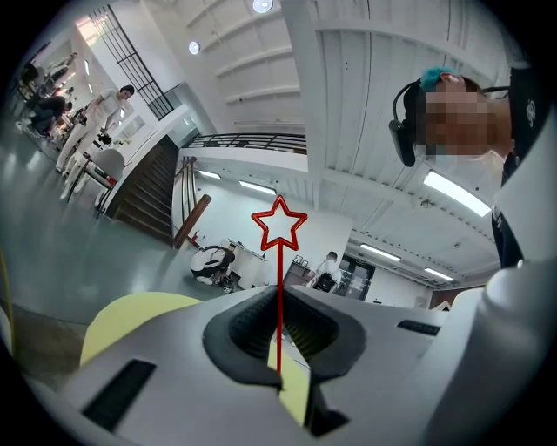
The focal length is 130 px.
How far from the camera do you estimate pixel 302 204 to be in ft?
10.92

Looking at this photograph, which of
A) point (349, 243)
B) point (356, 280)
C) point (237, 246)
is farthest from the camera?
point (356, 280)

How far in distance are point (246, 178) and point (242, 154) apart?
3.115 feet

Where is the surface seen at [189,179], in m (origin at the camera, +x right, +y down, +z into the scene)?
(-2.477, -1.210, 3.156)

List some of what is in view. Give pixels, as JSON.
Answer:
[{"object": "stick", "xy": [279, 262]}]

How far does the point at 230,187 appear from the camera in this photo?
4.21 metres

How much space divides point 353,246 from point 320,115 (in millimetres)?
3791

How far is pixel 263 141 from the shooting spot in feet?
10.16

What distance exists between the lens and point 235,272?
9.308 feet

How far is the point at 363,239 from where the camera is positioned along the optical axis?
331.8cm

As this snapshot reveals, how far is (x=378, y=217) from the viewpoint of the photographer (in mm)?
2396

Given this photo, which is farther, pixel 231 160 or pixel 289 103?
pixel 289 103

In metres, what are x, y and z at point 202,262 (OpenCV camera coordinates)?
(-1.012, 0.541, 1.572)

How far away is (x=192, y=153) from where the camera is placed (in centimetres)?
363.5

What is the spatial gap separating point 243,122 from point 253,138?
3.74 meters

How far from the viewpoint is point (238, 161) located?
277.8 cm

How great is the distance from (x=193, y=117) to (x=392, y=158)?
8155 millimetres

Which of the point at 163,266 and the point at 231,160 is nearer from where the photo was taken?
the point at 163,266
